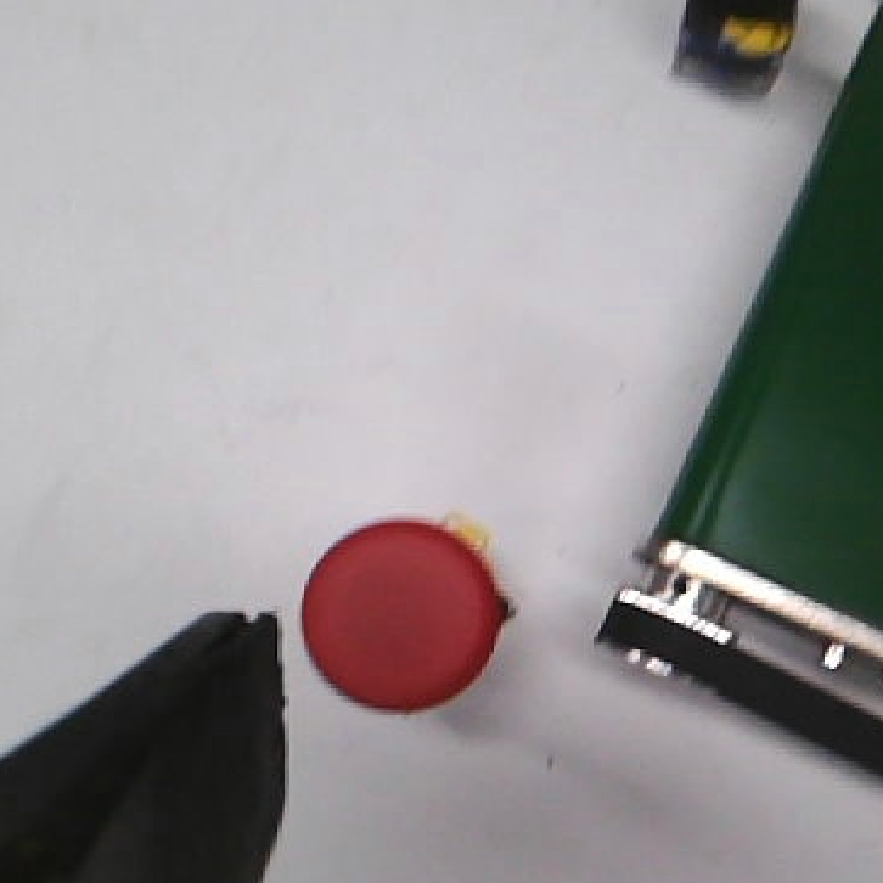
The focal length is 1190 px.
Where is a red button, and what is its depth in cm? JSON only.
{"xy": [402, 606], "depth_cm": 23.2}
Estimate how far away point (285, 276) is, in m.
0.323
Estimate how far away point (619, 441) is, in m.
0.319
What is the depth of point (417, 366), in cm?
32.0
